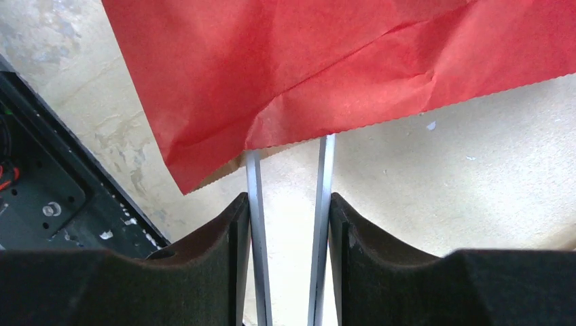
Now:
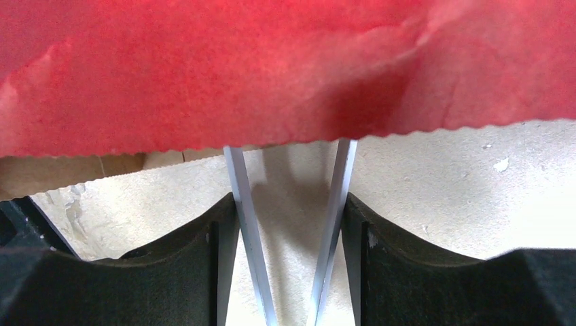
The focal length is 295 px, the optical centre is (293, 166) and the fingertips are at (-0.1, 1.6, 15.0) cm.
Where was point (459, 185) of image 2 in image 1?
[405, 141]
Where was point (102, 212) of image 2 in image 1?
[158, 175]
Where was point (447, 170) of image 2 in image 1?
[397, 131]
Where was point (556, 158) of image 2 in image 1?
[465, 120]
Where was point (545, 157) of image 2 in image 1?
[458, 119]
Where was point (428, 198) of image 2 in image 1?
[386, 151]
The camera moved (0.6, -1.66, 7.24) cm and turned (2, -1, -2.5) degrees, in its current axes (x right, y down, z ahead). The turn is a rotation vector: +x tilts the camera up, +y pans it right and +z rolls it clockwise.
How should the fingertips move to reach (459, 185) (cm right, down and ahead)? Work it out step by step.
Same point in image 1: (405, 141)
Lens distortion: small
Corrected for the turn = (405, 141) rotated by (-2, 1, 2.5) degrees = (411, 156)
Disparity in x = 411 − 459 = -48 px
Pixels from centre = 411 − 293 = 118 px
Depth = (focal length × move right − pixels from centre × move ahead) / disparity = (295 × 0.6 − 118 × 7.24) / (-48) = (177 − 854.32) / (-48) = -677.32 / (-48) = 14.1 cm
Right of the camera = (x − centre x) × depth / focal length = (459 − 293) × 14.1 / 295 = 7.9 cm
Down from the camera = (y − centre y) × depth / focal length = (185 − 166) × 14.1 / 295 = 0.9 cm
Offset = (right, down, depth) − fingertips = (7.9, 0.9, 14.1) − (-0.1, 1.6, 15.0) = (8.0, -0.7, -0.9) cm
Between the fingers? no
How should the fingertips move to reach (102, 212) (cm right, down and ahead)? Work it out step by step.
Same point in image 1: (158, 175)
Lens distortion: small
Corrected for the turn = (158, 175) rotated by (-2, 1, 2.5) degrees = (164, 179)
Disparity in x = 164 − 102 = 62 px
Pixels from centre = 164 − 293 = -129 px
Depth = (focal length × move right − pixels from centre × move ahead) / disparity = (295 × 0.6 − (-129) × 7.24) / 62 = (177 − (-933.96)) / 62 = 1110.96 / 62 = 17.9 cm
Right of the camera ≈ -11.8 cm
Down from the camera ≈ 2.8 cm
Offset = (right, down, depth) − fingertips = (-11.8, 2.8, 17.9) − (-0.1, 1.6, 15.0) = (-11.7, 1.2, 2.9) cm
Between the fingers? no
